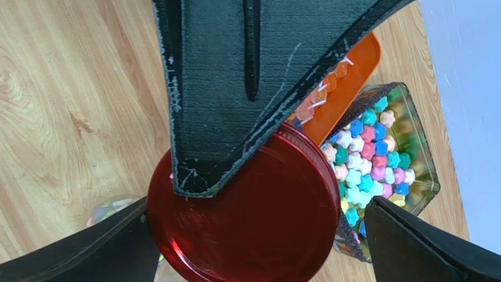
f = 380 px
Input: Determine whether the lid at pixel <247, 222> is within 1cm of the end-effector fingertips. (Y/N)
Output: N
